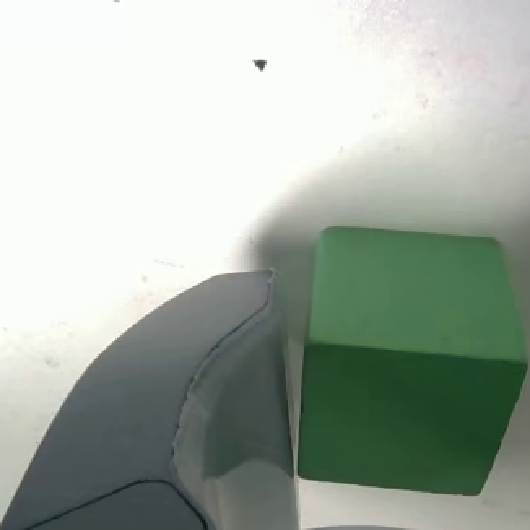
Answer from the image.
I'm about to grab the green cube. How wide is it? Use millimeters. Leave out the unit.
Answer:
38
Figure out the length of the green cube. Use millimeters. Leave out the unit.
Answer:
54
